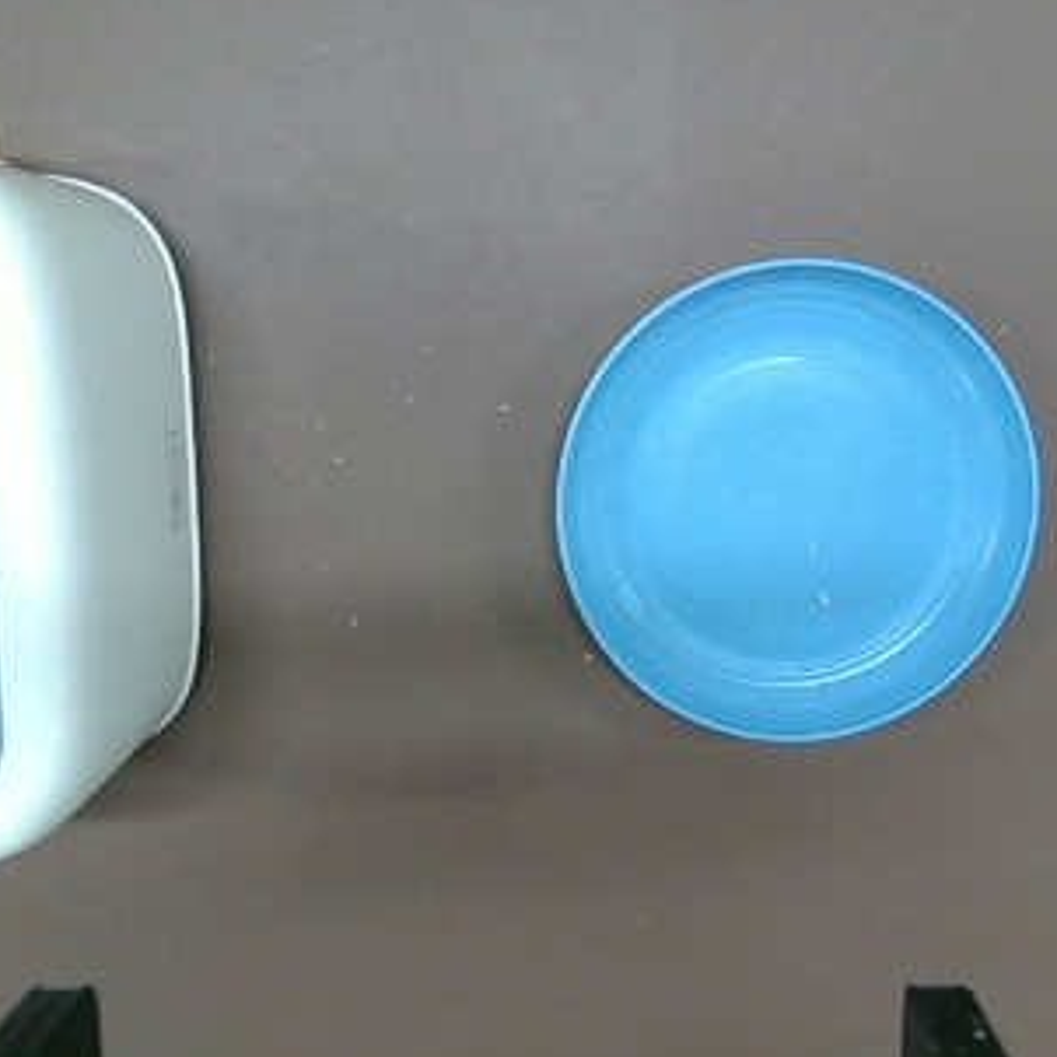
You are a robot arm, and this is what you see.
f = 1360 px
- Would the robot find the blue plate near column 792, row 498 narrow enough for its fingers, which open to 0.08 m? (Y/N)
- N
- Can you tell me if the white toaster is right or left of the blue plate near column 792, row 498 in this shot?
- left
